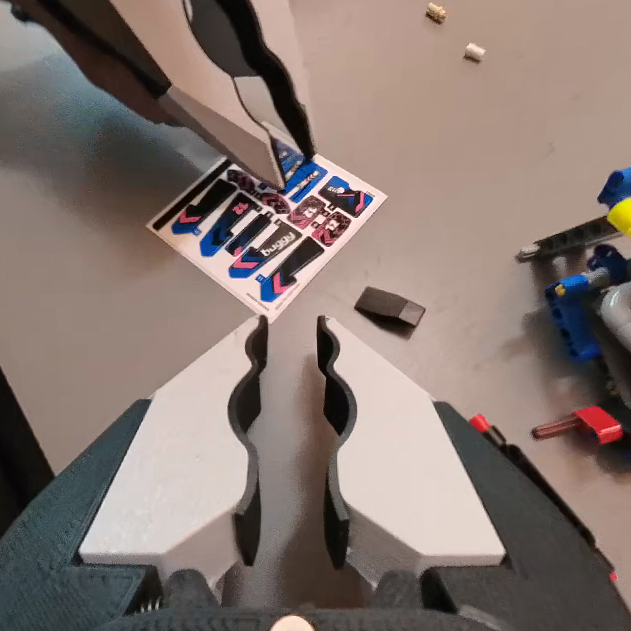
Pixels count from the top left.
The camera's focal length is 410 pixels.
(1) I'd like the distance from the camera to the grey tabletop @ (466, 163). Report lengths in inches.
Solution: 8.5 inches.
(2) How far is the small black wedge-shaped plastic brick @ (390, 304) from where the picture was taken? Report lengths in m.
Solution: 0.175 meters.
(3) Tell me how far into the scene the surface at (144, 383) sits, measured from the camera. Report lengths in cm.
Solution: 16.4 centimeters.
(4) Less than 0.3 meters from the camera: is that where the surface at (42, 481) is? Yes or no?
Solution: Yes.
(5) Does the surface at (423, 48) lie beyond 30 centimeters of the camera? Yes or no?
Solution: No.
